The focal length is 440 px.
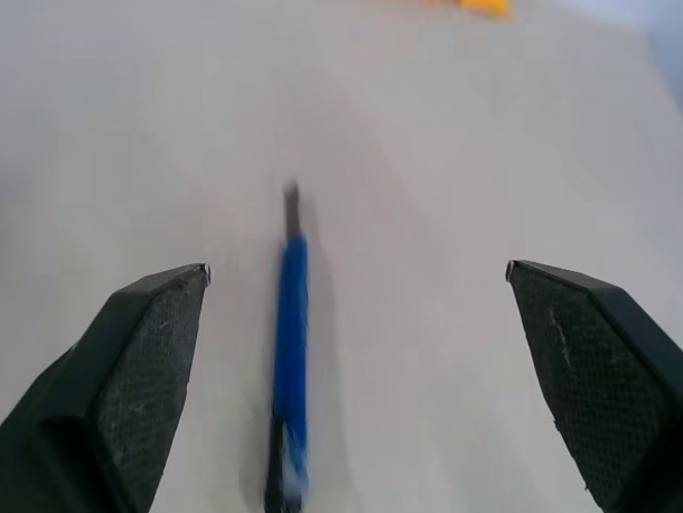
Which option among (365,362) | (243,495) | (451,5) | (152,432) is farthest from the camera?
(451,5)

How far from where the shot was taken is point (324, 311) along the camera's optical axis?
0.623 feet

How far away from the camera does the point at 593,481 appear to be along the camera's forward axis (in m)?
0.071

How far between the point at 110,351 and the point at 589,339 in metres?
0.074

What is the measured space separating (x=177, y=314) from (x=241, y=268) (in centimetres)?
10.9

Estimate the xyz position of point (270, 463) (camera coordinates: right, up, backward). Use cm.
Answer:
(-2.4, -6.9, -14.6)

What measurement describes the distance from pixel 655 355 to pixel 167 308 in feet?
0.254

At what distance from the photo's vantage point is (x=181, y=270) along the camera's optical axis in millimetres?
97

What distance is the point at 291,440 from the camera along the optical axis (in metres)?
0.152

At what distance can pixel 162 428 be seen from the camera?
76 millimetres

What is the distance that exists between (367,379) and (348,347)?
1.5 centimetres

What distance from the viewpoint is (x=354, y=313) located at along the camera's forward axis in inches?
7.59

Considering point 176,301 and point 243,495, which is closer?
point 176,301

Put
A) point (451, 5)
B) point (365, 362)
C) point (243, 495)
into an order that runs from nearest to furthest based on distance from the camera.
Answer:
point (243, 495)
point (365, 362)
point (451, 5)

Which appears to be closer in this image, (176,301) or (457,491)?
(176,301)

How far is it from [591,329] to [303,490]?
0.111 m

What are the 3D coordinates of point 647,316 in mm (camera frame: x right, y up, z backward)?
(48, -9, -68)

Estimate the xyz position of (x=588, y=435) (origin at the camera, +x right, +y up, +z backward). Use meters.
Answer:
(0.041, -0.029, -0.072)

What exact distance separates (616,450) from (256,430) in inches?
4.52

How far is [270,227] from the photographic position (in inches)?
8.37

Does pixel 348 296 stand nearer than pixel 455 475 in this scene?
No

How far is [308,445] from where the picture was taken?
15.4 centimetres

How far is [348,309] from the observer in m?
0.194
